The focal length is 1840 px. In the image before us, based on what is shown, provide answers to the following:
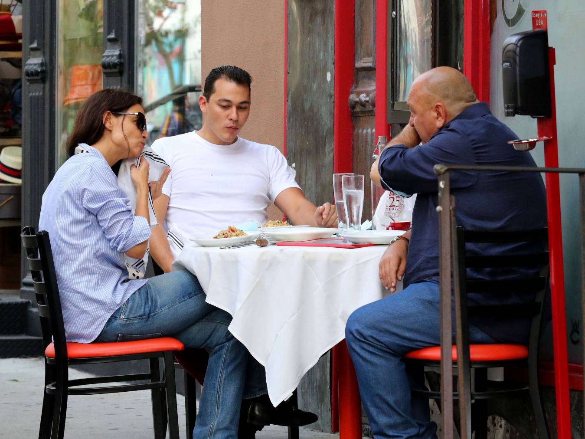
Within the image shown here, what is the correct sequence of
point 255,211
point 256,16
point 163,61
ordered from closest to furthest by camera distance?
1. point 255,211
2. point 256,16
3. point 163,61

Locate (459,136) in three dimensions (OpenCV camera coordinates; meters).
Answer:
(0.57, -0.29, 6.31)

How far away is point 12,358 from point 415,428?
9.01m

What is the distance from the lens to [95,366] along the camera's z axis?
44.5 feet

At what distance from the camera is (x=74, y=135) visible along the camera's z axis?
7425 mm

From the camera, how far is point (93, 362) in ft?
22.0

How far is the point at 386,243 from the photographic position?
6.66 meters

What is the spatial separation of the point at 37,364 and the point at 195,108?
2.50 m

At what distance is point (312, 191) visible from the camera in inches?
417

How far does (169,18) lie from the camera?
546 inches

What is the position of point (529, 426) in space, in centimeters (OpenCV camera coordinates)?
(98, 85, 757)

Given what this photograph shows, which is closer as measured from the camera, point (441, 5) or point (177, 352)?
point (177, 352)

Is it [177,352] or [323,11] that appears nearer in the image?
[177,352]

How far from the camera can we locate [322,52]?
1044cm

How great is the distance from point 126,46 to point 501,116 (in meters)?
6.22

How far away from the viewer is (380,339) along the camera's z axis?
617cm

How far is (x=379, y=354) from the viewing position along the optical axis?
20.3 ft

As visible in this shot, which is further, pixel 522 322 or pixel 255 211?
pixel 255 211

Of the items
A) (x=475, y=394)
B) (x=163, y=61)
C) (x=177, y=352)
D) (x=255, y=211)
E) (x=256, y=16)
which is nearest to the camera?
(x=475, y=394)

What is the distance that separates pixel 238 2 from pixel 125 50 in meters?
2.25

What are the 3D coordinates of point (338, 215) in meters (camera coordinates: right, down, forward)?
(0.18, -0.02, 7.10)

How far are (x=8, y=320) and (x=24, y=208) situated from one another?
3.50ft

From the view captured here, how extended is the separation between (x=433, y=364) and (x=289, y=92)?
16.4 feet
